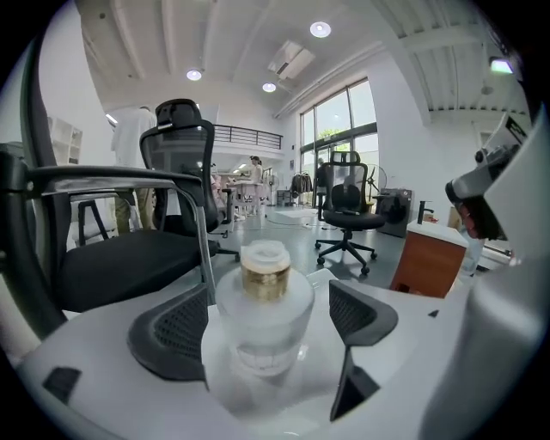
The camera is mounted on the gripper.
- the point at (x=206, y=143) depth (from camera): 58 centimetres
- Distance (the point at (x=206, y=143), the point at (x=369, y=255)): 178 centimetres
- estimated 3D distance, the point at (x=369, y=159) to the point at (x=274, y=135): 442 centimetres
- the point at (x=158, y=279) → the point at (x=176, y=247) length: 16 centimetres
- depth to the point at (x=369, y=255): 123 centimetres
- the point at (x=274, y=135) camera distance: 552 centimetres
